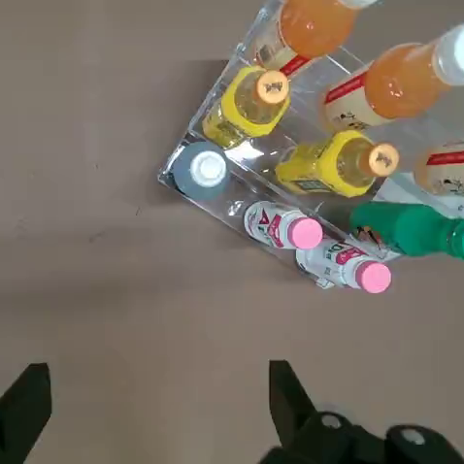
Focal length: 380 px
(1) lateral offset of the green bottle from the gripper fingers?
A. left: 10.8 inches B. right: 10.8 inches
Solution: B
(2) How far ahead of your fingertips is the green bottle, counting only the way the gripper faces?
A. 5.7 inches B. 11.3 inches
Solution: B
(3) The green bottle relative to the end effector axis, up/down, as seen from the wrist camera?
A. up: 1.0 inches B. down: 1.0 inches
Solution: A
